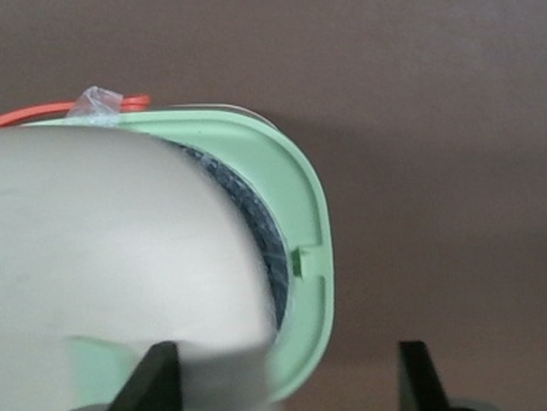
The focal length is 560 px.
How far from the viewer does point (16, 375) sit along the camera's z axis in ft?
0.589

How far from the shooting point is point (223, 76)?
419 mm

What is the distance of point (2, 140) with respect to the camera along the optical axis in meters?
0.178

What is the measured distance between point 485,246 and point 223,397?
35.7cm

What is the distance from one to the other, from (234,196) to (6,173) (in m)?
0.102

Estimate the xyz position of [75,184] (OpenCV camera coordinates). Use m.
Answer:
(-0.055, -0.006, 0.162)

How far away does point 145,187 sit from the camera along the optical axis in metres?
0.160

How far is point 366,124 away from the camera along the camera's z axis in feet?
1.411

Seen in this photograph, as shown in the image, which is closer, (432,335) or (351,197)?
(351,197)

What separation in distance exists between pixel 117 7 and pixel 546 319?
1.429 ft

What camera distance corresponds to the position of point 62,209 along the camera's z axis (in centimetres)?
16.1

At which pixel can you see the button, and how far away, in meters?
(99, 362), 0.162 meters

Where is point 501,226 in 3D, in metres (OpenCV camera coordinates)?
(0.192, 0.018, 0.453)

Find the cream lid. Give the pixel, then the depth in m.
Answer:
[48, 246], 0.162 m

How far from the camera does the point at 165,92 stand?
16.54 inches

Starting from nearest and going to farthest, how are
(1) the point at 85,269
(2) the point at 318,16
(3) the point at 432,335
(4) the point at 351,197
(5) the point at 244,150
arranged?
(1) the point at 85,269
(5) the point at 244,150
(2) the point at 318,16
(4) the point at 351,197
(3) the point at 432,335

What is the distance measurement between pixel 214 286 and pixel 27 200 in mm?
60

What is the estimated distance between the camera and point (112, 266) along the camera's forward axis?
15.5 centimetres
